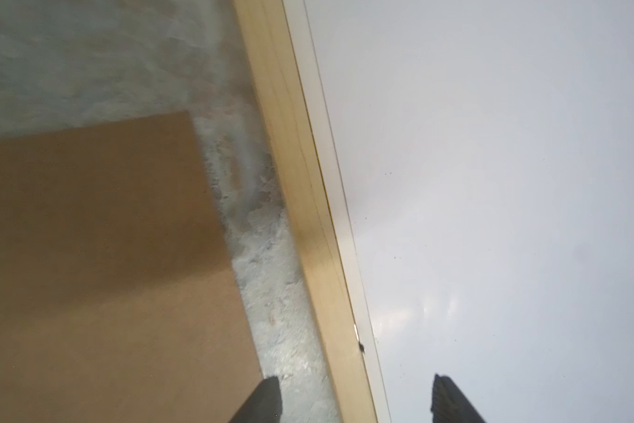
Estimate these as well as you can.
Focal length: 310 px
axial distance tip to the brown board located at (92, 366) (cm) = 2
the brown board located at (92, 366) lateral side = left
